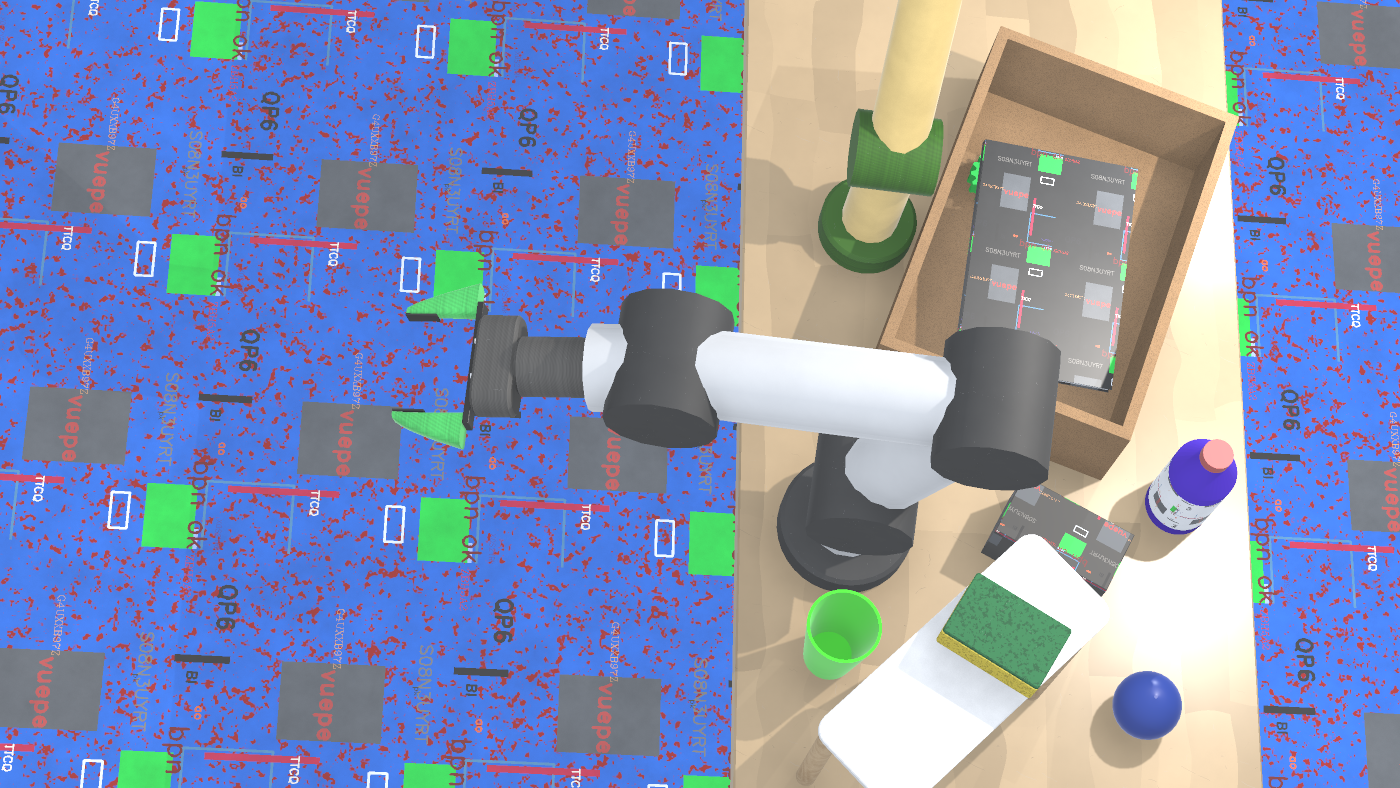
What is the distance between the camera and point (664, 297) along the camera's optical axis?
239.4cm

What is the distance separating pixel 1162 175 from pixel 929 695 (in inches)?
29.21

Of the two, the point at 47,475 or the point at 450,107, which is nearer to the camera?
the point at 47,475

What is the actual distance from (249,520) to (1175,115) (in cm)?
131.7

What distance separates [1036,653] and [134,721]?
138.0 centimetres

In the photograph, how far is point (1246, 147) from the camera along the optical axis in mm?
3776

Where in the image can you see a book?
[1051, 254]

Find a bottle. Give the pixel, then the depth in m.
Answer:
(1191,485), 2.634 m

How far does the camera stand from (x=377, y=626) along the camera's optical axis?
341.2cm

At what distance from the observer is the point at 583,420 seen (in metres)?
3.54

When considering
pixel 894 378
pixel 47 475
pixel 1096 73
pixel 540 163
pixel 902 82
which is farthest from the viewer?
pixel 540 163

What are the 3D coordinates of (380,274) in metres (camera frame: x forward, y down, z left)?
(3.579, -0.157, 0.420)

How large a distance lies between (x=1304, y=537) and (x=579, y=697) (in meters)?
0.98

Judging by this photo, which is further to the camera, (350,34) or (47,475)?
(350,34)

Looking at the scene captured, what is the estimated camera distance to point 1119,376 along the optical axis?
2792mm

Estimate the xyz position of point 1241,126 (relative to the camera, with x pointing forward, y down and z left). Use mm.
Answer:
(3787, -372, -753)

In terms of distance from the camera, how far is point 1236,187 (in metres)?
3.75

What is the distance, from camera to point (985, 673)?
2420 mm

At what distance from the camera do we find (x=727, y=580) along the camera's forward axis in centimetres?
347.9
